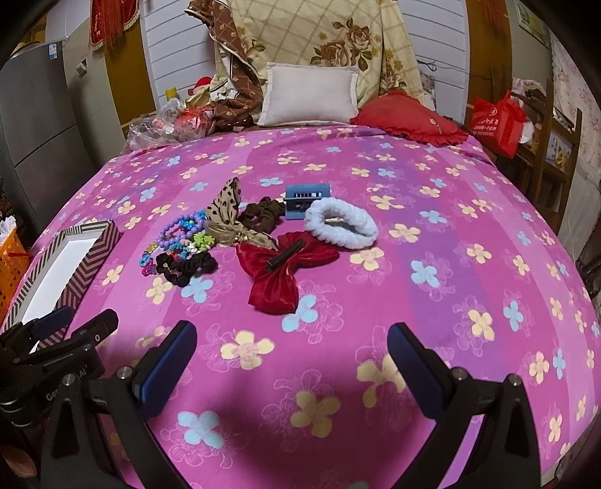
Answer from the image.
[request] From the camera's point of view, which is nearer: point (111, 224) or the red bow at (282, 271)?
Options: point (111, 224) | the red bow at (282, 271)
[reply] the red bow at (282, 271)
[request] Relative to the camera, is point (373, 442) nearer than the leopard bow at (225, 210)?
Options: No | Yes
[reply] Yes
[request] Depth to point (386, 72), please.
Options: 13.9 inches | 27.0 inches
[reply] 27.0 inches
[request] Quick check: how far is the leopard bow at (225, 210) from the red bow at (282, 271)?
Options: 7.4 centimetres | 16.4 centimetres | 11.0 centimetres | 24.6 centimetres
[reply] 11.0 centimetres
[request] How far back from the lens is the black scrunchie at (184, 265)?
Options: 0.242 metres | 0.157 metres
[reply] 0.242 metres
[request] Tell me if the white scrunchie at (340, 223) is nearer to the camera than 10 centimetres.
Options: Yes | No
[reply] No
